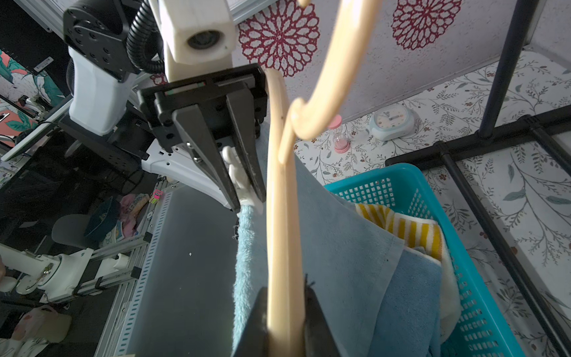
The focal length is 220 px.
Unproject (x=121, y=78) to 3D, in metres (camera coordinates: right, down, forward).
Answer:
(-0.162, -0.092, 0.219)

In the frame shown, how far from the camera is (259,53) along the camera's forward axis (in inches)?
23.57

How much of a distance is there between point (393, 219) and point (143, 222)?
0.90m

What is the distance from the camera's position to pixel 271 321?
0.237ft

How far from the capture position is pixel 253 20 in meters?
0.54

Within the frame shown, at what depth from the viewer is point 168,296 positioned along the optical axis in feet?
2.05

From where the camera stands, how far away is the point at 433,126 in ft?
1.82

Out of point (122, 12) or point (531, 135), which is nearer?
point (122, 12)

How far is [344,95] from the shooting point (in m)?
0.06

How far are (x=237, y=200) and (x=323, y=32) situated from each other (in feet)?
1.84

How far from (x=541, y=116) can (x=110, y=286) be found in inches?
47.69

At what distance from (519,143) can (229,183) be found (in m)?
0.59

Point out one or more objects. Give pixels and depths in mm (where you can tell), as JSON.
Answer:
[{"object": "white clothespin", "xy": [238, 178], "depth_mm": 167}, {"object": "cream hanger", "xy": [281, 248]}, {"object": "darker blue cloth", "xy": [415, 290], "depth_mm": 299}]

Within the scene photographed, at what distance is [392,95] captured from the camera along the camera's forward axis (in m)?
0.71

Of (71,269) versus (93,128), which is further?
(71,269)

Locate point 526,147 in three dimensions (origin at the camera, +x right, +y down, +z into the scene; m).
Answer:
(0.487, -0.058, 0.442)

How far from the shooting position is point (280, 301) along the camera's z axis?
0.243ft

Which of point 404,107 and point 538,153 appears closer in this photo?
point 538,153
